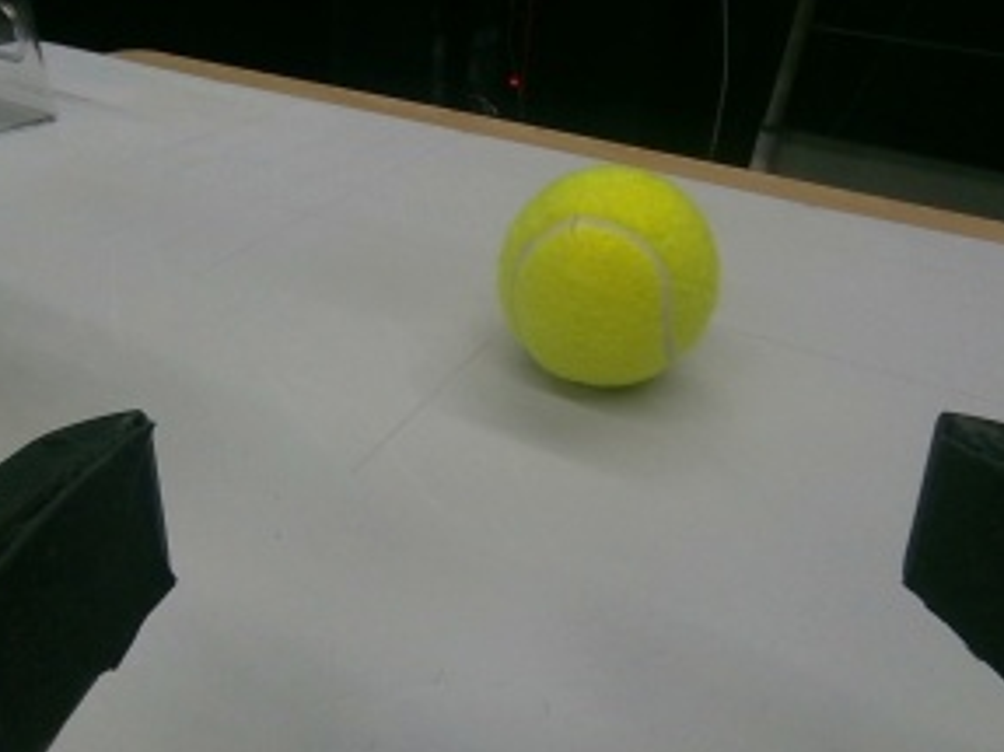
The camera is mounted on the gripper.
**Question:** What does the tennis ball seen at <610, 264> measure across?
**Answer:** 6.2 cm.

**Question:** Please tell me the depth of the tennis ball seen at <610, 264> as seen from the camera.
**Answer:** 20.6 cm.

